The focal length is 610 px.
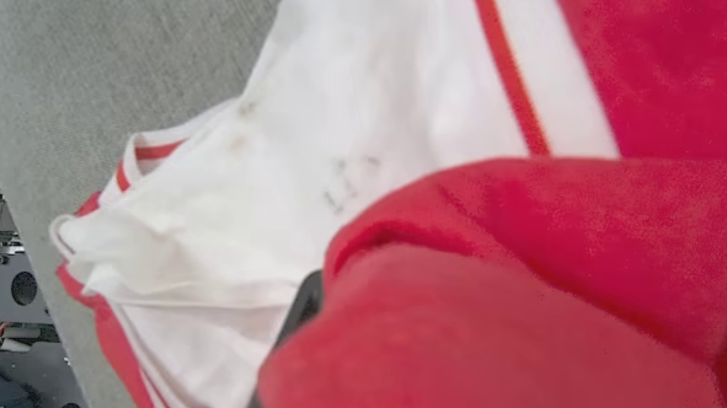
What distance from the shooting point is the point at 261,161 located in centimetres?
15.6

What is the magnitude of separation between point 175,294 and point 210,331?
0.044ft

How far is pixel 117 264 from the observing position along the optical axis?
160mm

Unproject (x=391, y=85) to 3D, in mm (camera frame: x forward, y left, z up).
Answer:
(142, -6, 27)

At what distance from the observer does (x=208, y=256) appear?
156 millimetres

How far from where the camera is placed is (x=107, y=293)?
158 millimetres

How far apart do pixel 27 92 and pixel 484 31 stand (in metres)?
0.15

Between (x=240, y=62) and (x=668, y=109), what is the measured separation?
0.10 metres

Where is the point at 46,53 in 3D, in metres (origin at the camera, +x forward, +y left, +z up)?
(0.192, 0.101, 0.048)

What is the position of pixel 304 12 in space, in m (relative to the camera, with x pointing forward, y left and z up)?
(0.153, 0.015, 0.047)

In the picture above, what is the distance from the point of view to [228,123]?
162 millimetres

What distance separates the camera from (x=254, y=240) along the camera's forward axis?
153 millimetres

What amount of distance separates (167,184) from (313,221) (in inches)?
1.87

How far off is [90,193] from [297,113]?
7.4cm

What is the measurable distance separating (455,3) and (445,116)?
25 mm

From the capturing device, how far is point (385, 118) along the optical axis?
0.462ft

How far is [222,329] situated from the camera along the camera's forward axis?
5.93 inches

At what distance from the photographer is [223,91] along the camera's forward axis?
0.17 meters
